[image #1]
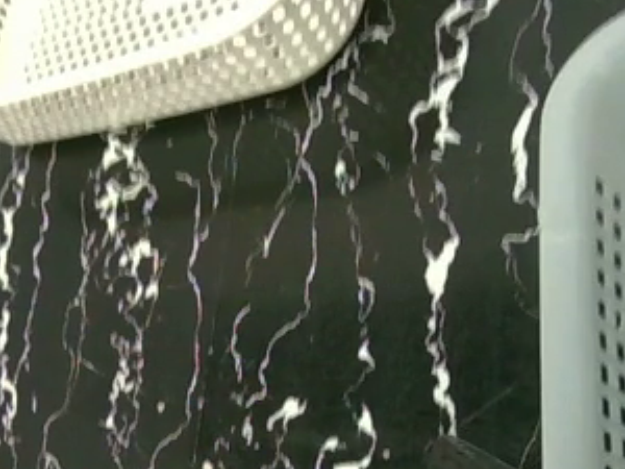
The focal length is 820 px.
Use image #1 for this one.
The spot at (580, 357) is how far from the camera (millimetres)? 251 mm
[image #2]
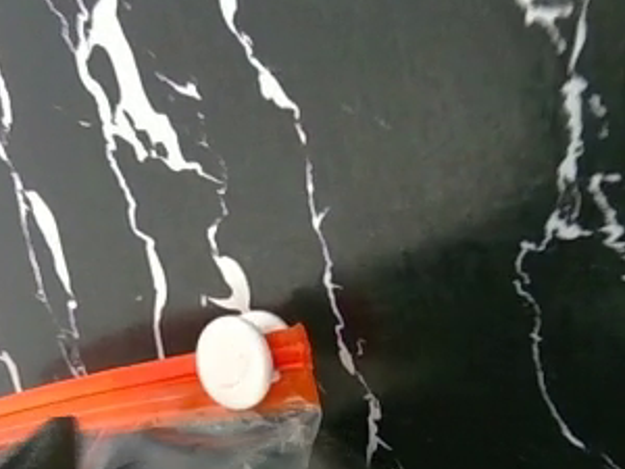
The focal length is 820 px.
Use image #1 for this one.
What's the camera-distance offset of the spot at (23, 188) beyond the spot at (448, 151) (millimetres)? 151 mm
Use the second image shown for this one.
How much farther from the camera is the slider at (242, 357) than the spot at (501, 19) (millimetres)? 30 mm
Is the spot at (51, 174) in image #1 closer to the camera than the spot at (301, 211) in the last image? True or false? false
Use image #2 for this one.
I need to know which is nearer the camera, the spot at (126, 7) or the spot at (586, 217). the spot at (586, 217)
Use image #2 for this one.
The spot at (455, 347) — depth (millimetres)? 120 mm
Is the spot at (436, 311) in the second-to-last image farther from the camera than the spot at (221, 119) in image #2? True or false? true
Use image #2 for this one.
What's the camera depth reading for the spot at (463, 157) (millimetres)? 110 mm
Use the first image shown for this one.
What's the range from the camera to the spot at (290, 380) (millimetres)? 413 mm
